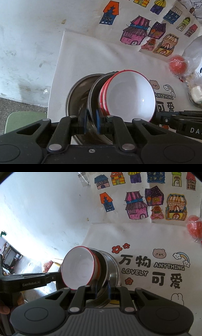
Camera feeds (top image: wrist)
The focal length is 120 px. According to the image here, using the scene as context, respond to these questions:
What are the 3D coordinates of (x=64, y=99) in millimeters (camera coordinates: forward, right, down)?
(227, -68, 34)

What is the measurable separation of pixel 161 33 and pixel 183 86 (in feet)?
0.73

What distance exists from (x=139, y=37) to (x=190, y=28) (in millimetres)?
210

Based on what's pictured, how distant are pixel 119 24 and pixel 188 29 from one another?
0.26 m

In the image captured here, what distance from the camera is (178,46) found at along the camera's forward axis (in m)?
0.40

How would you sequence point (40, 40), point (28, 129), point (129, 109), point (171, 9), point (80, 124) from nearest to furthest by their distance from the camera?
point (28, 129), point (80, 124), point (129, 109), point (171, 9), point (40, 40)

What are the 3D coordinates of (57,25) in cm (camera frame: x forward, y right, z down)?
(32.4, -12.4, -16.7)

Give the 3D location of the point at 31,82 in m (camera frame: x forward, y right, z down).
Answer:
(0.550, -0.344, 0.004)

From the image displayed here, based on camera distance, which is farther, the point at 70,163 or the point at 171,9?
the point at 171,9

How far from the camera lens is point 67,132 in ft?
0.24

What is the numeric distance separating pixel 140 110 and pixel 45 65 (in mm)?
409

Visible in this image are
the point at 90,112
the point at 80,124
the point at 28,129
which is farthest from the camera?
the point at 90,112

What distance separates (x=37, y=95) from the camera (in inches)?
25.60

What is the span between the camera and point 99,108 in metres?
0.15

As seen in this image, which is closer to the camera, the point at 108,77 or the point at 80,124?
the point at 80,124

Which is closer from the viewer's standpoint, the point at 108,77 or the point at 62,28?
the point at 108,77

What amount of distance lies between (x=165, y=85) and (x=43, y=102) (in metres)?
0.70

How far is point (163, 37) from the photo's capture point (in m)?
0.37

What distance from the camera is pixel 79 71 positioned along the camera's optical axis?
0.28 metres

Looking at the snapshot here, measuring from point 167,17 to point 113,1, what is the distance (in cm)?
17.5

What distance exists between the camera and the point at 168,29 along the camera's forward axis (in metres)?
0.34

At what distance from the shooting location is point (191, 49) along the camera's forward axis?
16.13 inches

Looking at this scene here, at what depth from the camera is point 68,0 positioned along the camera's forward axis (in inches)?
10.44
